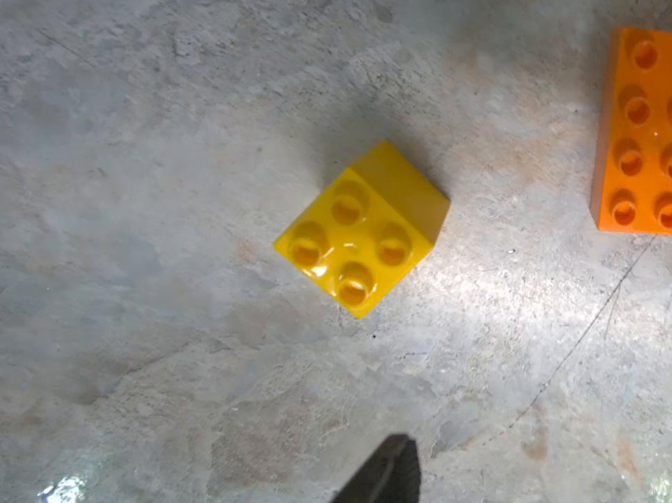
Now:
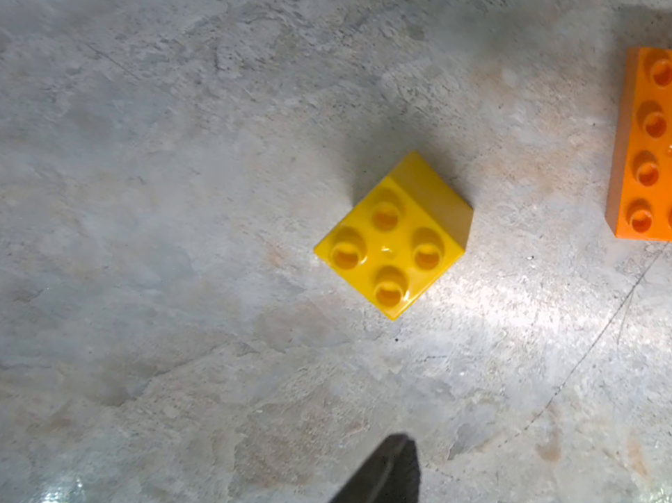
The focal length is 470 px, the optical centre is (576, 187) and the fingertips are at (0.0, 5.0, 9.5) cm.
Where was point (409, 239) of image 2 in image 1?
[373, 233]
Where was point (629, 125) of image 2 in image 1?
[611, 111]
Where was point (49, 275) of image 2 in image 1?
[12, 271]
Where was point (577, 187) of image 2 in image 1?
[559, 178]
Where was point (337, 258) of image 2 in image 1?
[297, 254]
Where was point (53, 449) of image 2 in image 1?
[26, 448]
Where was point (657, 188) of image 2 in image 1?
[640, 178]
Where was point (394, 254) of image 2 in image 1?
[357, 250]
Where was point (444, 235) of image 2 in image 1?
[411, 229]
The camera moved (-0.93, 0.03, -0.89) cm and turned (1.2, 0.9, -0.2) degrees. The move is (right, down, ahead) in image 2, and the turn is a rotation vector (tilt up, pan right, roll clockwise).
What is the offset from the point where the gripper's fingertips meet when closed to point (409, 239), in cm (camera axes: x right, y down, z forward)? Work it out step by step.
In image 1: (373, 233)
Lens distortion: small
Without the rotation = (373, 233) rotated by (-1.2, -0.9, 0.2) degrees = (364, 243)
Shift in x = 364 - 409 = -45 px
Pixels from centre = 364 - 576 = -212 px
Depth = (focal length * move right - pixels from centre * move ahead) / shift = (470 * (-0.93) - (-212) * (-0.89)) / (-45) = (-437.1 - 188.68) / (-45) = -625.78 / (-45) = 13.9 cm
Right of the camera ~ -5.0 cm
Down from the camera ~ 1.4 cm
From the fingertips = (right, down, depth) - fingertips = (-5.0, 1.4, 13.9) - (0.0, 5.0, 9.5) = (-5.0, -3.6, 4.4) cm
Would closing now pinch that exact spot? no
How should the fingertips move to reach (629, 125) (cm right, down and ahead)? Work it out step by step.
In image 1: (611, 111)
Lens distortion: small
Without the rotation = (611, 111) rotated by (-1.2, -0.9, 0.2) degrees = (604, 121)
Shift in x = 604 - 629 = -25 px
Pixels from centre = 604 - 576 = 28 px
Depth = (focal length * move right - pixels from centre * move ahead) / shift = (470 * (-0.93) - 28 * (-0.89)) / (-25) = (-437.1 - (-24.92)) / (-25) = -412.18 / (-25) = 16.5 cm
Right of the camera ~ 1.8 cm
Down from the camera ~ -2.0 cm
From the fingertips = (right, down, depth) - fingertips = (1.8, -2.0, 16.5) - (0.0, 5.0, 9.5) = (1.8, -7.0, 7.0) cm
Would closing now pinch that exact spot? no
